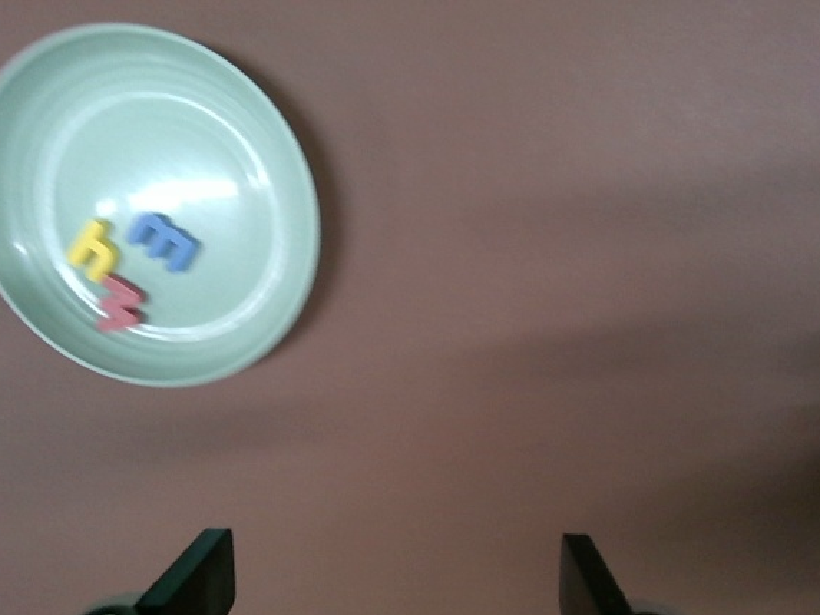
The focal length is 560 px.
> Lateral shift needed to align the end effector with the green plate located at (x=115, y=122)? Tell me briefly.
About 174 millimeters left.
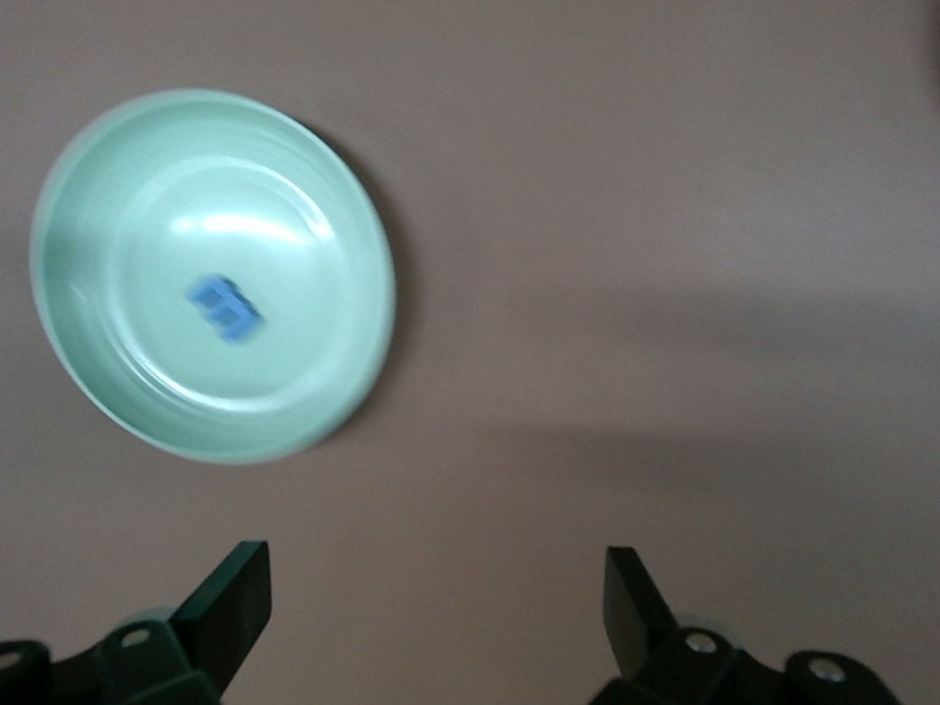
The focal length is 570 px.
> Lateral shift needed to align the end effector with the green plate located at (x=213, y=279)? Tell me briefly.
About 139 millimeters left.
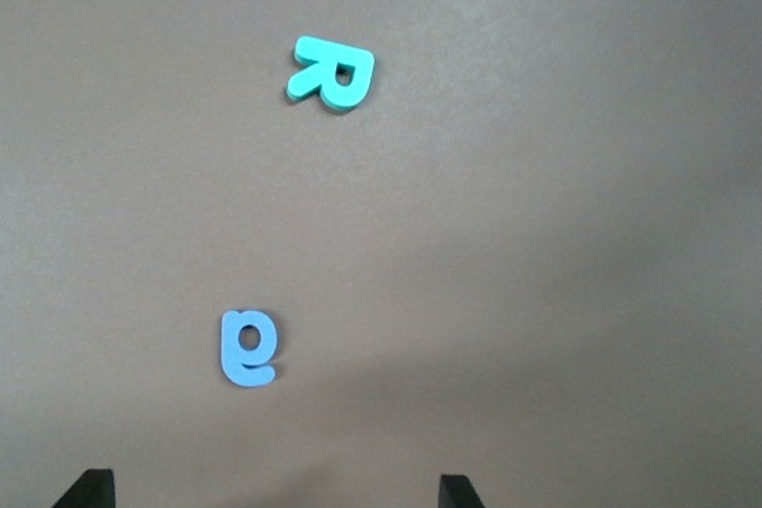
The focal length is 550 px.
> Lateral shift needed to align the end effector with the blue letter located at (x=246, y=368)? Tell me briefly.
About 18 millimeters left.
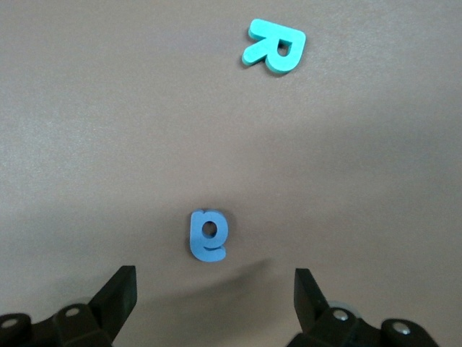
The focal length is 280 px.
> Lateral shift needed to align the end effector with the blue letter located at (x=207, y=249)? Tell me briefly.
About 6 millimeters left.
